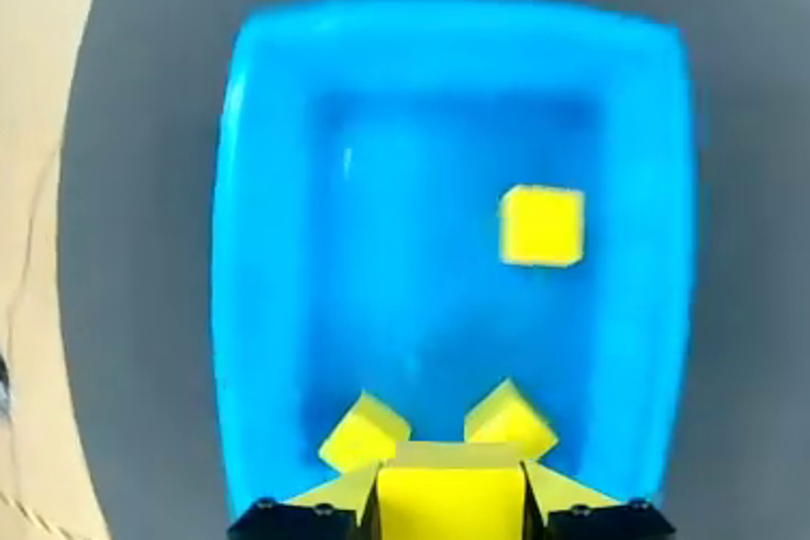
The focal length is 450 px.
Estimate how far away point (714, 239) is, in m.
0.215
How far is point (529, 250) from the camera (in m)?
0.177
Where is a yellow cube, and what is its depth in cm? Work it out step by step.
Location: (542, 216)
Edge pixels: (501, 225), (583, 225)
Apparent size = 583 - 501 = 82 px
Actual size: about 3.3 cm
Depth = focal length * actual size / apparent size = 450 * 3.3 / 82 = 18.1 cm
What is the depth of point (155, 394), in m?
0.225
